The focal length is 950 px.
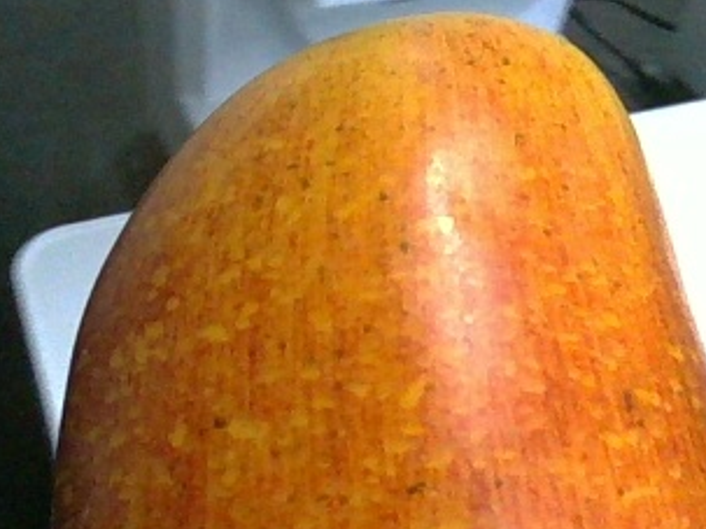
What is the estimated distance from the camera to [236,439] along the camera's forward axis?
0.060m

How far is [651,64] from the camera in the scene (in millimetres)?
563

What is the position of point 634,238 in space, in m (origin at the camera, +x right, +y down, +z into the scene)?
(0.021, -0.002, 0.072)

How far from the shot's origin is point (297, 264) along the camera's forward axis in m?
0.065

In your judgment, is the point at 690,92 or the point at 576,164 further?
the point at 690,92

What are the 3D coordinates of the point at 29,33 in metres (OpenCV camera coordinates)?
(-0.169, -0.120, 0.494)

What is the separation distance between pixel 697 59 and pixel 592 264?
49.9 cm

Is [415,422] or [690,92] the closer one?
[415,422]

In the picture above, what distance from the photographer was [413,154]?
68 millimetres

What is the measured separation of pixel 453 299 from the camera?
6.3 centimetres

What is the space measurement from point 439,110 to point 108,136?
39.6 cm

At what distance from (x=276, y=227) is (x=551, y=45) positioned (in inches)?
1.25

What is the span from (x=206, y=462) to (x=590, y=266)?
30 mm

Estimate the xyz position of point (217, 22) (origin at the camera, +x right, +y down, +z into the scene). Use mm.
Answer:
(-49, -87, 346)

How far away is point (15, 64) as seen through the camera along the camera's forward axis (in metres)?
0.474

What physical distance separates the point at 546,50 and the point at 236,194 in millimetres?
30

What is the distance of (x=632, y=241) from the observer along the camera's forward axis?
0.236 ft

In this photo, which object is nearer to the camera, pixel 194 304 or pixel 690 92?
pixel 194 304

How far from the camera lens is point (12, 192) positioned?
16.20 inches

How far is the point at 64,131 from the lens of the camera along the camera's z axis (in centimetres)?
44.3

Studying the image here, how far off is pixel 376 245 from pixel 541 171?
1.5 cm
